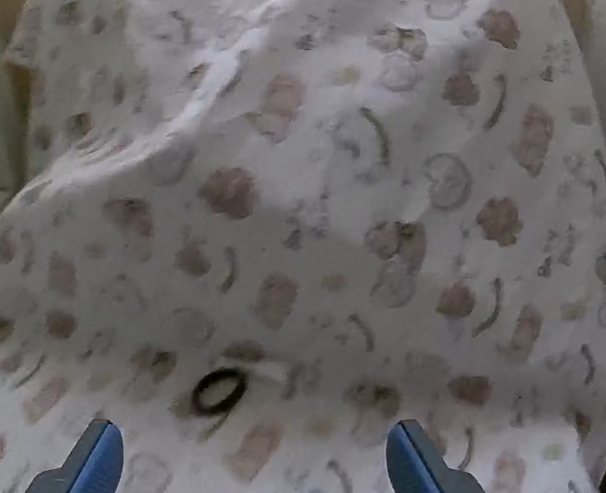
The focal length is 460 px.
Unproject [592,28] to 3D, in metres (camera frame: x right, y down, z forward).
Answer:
(0.280, -0.217, 0.343)

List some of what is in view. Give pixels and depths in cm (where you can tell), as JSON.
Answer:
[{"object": "small black ring-shaped band", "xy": [218, 391]}, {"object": "small white scrap", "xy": [258, 366], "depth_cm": 32.0}]

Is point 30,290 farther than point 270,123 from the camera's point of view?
Yes

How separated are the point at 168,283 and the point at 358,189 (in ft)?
0.472

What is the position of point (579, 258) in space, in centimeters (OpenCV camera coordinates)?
(18.7, 0.2, 27.1)

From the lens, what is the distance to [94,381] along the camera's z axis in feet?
1.025

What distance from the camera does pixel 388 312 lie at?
0.898 feet

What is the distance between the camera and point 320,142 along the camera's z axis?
10.40 inches

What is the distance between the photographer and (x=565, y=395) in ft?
0.926

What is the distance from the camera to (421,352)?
290 mm

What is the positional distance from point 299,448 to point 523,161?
0.771 feet

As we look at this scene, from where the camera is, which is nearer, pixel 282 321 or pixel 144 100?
pixel 282 321

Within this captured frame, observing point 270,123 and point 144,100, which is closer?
point 270,123

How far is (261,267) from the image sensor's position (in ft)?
0.913

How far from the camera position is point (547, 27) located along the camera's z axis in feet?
0.870

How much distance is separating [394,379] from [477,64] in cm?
22.2

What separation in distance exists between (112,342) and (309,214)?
203mm

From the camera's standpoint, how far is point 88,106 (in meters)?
0.400
